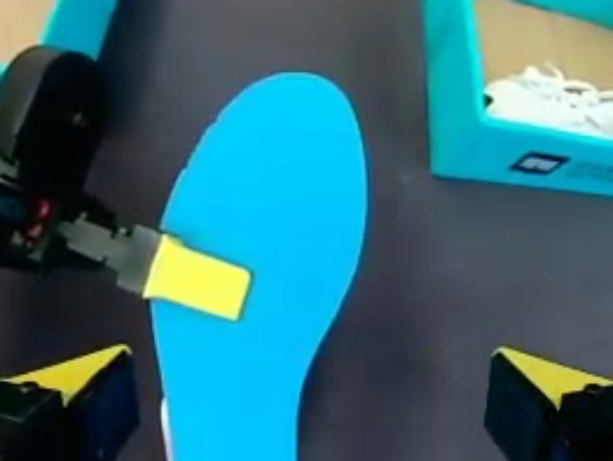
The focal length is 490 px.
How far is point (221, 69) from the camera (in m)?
0.56
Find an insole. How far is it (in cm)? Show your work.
Position in the image: (256, 303)
Opposite edges: (151, 298), (321, 339)
Span in the image = √((321 - 151)² + (339 - 298)²) = 175 px
True span ≈ 7.5 cm
Distance from the camera = focal length × true span / span in the image = 490 × 7.5 / 175 = 21.0 cm
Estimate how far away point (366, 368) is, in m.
0.48
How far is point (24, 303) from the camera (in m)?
0.45
